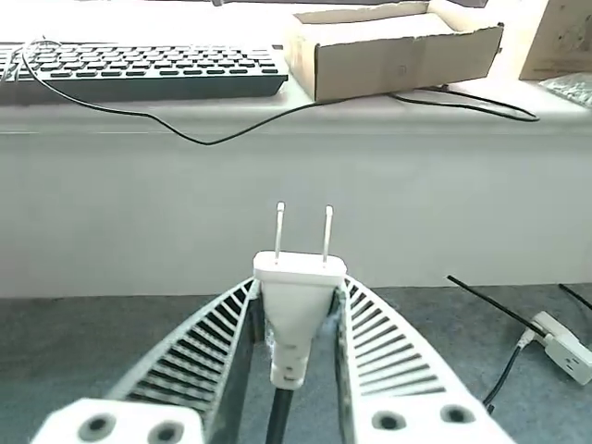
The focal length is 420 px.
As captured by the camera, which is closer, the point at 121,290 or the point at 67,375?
the point at 67,375

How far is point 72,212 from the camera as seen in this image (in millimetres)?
456

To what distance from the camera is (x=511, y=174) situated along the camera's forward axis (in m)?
0.47

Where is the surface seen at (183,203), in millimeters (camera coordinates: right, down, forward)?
(-123, -24, 459)

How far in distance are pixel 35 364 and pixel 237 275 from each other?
243 mm

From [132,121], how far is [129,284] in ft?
0.81

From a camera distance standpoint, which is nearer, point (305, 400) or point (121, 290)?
point (305, 400)

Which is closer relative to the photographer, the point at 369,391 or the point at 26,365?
the point at 369,391

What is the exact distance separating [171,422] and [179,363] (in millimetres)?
22

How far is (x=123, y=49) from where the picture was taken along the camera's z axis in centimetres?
40.3

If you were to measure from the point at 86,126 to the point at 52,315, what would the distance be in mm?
277

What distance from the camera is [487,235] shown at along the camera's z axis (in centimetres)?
52.5

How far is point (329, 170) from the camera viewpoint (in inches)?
17.49

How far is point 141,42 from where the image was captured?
1.422ft

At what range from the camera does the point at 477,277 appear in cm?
57.3

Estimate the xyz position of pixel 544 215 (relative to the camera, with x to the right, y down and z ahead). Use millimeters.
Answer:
(302, -10, 510)

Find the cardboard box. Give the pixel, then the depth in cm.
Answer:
(393, 51), 37.2 cm

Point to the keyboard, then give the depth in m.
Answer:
(139, 67), 0.369 m

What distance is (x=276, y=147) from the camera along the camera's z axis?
16.57 inches
